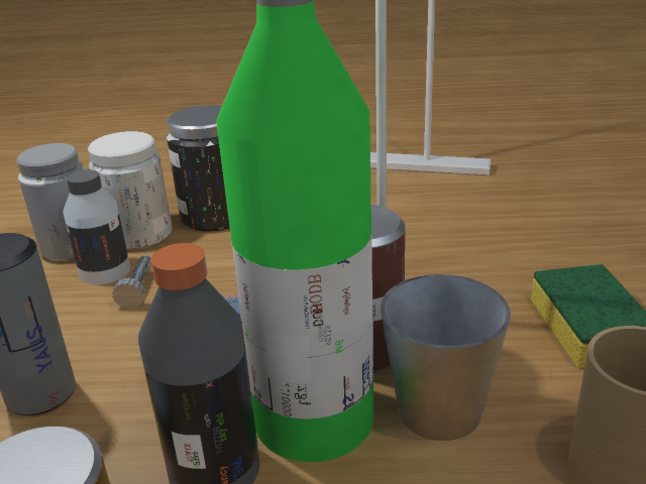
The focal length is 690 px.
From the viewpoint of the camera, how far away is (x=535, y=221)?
2.489 feet

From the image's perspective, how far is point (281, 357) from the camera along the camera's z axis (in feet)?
1.42

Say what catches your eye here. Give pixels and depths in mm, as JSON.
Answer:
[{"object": "cup", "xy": [443, 373], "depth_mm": 443}, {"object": "sponge", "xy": [583, 306], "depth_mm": 564}, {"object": "jar", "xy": [48, 195], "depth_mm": 684}, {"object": "bolt", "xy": [132, 287], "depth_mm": 633}]

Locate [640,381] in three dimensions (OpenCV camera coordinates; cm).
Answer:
(20.9, 9.2, 45.4)

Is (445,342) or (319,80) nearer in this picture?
(319,80)

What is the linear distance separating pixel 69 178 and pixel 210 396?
13.23 inches

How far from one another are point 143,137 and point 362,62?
734 mm

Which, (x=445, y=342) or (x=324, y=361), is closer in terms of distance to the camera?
(x=324, y=361)

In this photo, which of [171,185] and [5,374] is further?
[171,185]

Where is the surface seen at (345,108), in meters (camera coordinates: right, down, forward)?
(0.012, -0.072, 0.370)

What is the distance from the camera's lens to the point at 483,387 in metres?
0.46

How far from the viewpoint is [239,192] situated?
1.269 ft

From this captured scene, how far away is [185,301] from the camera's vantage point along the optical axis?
1.271 ft

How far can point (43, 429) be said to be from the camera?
0.46m

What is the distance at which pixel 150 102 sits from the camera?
1.20 metres

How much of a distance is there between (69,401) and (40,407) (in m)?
0.02

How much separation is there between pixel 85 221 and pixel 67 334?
0.11m

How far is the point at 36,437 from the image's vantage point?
457mm
